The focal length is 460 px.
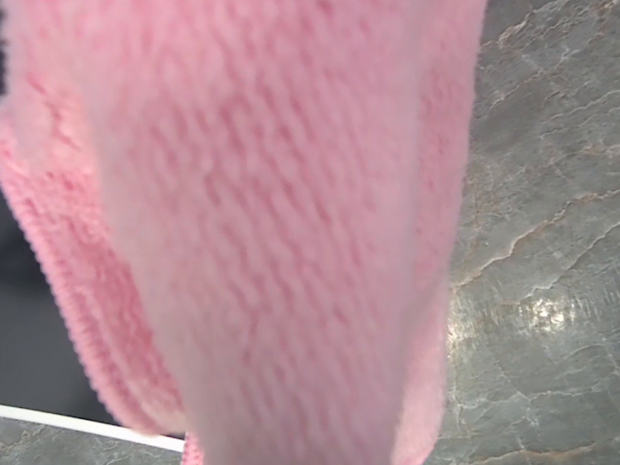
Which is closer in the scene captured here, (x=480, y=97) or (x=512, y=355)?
(x=480, y=97)

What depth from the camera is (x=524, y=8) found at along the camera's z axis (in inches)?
7.31

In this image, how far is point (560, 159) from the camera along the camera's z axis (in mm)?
201

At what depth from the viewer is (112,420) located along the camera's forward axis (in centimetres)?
28.8

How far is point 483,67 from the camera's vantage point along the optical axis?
0.196m

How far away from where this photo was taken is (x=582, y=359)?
22.5 centimetres

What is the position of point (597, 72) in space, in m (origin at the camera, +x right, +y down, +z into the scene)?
(0.120, -0.063, 0.188)

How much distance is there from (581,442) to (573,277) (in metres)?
0.076

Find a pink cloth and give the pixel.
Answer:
(249,109)

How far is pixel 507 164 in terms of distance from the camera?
206mm

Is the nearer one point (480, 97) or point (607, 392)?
point (480, 97)

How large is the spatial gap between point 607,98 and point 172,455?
0.284 m

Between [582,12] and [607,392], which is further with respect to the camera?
[607,392]

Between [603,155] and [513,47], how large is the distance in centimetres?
5.8

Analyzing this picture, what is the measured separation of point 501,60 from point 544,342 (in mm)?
123

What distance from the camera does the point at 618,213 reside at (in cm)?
20.3

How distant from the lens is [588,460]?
238 millimetres

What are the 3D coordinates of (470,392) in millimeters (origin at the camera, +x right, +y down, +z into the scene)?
(78, 70, 240)
